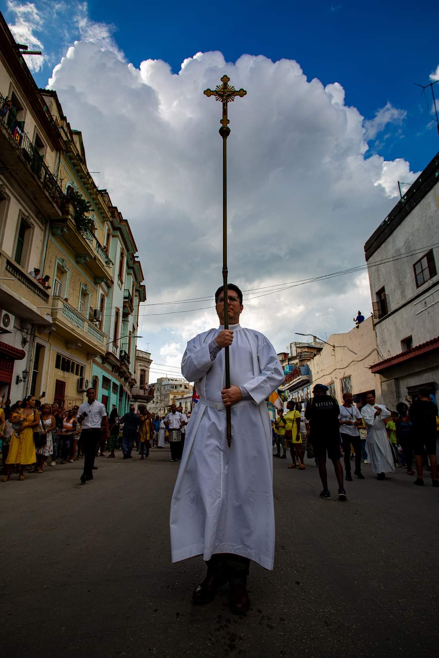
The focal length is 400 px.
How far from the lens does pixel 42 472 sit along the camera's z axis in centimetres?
962

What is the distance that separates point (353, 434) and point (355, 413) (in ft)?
1.42

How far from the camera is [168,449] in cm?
2177

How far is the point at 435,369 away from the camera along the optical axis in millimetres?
14828

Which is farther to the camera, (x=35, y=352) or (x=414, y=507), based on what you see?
(x=35, y=352)

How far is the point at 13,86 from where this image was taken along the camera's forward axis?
13719 mm

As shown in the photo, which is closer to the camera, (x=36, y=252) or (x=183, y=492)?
(x=183, y=492)

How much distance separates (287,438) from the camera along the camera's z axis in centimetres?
1186

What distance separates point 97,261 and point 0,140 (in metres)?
9.33

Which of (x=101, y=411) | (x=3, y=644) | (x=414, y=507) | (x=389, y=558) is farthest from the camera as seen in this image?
(x=101, y=411)

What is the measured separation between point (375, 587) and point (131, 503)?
12.6ft

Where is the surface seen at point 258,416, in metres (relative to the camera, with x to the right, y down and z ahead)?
(0.27, 0.61, 2.78)

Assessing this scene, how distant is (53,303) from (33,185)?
15.0 ft

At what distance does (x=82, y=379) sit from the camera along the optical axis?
2042cm

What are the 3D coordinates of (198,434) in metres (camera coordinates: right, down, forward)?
(-0.15, 0.74, 2.78)

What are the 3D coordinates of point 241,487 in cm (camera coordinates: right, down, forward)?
(14, 103, 259)

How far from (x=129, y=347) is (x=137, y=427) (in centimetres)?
2084

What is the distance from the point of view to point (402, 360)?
16.3 meters

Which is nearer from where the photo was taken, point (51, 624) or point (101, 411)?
point (51, 624)

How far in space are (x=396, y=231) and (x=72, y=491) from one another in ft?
57.7

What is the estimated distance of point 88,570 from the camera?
2938 millimetres

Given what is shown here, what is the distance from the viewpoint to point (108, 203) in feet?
84.4

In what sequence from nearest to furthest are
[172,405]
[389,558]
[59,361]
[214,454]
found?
[214,454], [389,558], [172,405], [59,361]
